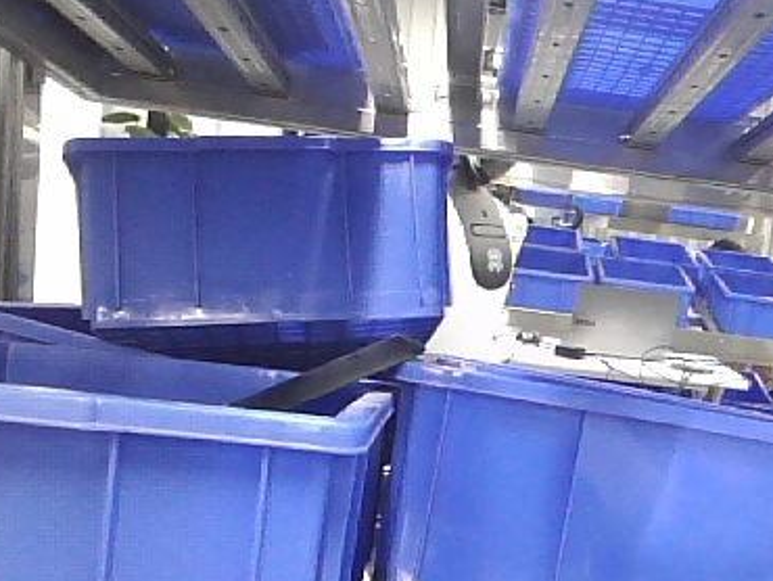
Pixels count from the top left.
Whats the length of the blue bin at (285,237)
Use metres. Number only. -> 0.330
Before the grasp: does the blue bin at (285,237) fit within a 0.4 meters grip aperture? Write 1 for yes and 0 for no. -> 1
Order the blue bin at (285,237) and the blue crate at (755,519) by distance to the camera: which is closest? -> blue crate
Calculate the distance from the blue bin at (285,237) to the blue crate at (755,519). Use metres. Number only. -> 0.505
